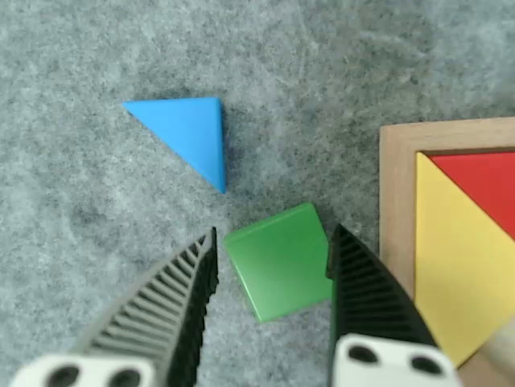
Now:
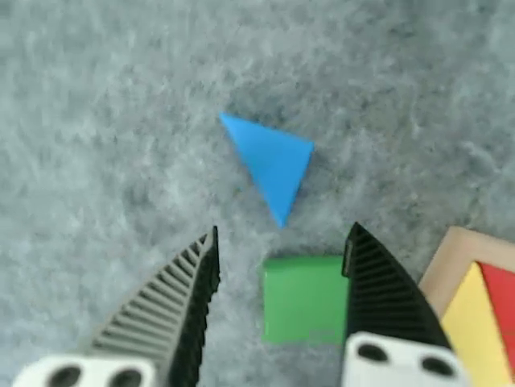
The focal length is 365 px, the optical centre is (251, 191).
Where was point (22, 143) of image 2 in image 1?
out of view
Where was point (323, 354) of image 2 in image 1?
hidden
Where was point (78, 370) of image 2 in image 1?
on the gripper
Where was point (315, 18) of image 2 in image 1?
out of view
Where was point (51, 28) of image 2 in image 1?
out of view
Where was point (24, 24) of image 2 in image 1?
out of view
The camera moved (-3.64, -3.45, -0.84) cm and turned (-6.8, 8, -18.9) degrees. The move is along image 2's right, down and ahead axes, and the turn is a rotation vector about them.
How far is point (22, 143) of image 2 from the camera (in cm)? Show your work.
In image 1: out of view, so can't triangulate
Estimated depth ≈ 13.7 cm
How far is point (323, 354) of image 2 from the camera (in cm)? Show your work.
In image 1: hidden, so can't triangulate
Estimated depth ≈ 16.1 cm
